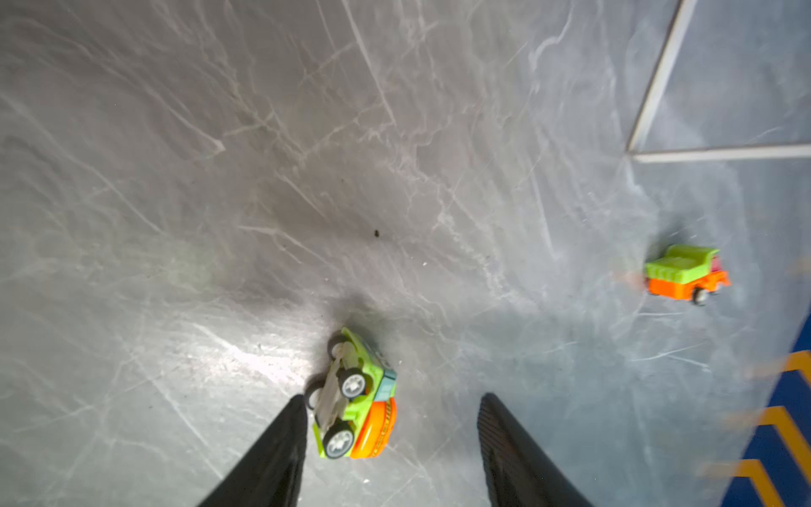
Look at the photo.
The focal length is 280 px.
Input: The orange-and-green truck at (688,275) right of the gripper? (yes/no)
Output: Yes.
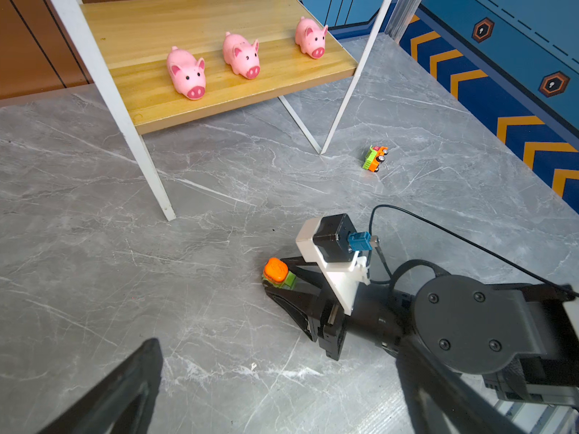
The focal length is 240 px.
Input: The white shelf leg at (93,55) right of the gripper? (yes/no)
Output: No.
